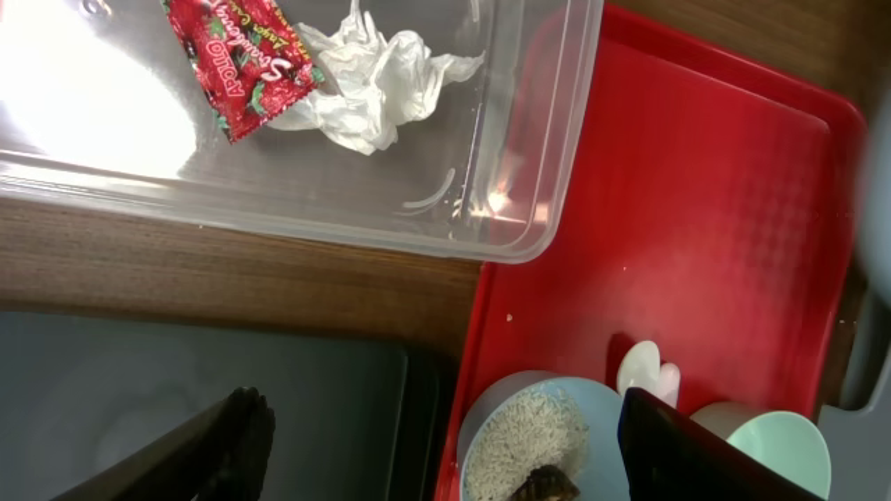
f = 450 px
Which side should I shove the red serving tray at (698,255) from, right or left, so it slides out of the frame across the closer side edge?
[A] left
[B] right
[A]
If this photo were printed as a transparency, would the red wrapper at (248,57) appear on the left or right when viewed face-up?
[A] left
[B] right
[A]
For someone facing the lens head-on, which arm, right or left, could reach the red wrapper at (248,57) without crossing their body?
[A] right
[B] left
[A]
